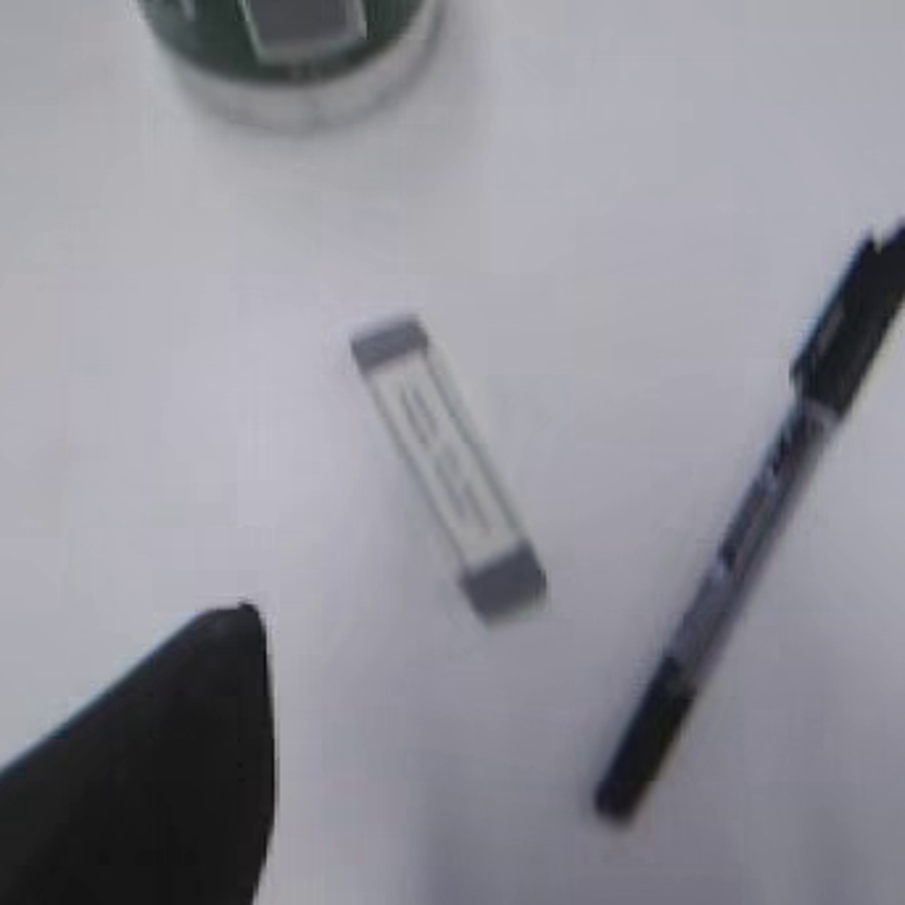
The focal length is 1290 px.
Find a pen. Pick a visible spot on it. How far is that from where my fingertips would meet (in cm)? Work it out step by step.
Where the fingertips would meet: at (600, 696), depth ≈ 12.0 cm
Pen: at (842, 346), depth ≈ 26.3 cm
Ahead = object depth − fingertip depth = 26.3 − 12.0 = 14.3 cm
Right of the fingertips ≈ 5.2 cm
Down from the fingertips ≈ -3.3 cm
Straight-line distance = √(ahead² + right² + down²) = √(14.3² + 5.2² + (-3.3)²) = 15.6 cm
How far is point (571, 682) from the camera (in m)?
0.251
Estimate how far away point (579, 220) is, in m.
0.275
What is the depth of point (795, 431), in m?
0.259
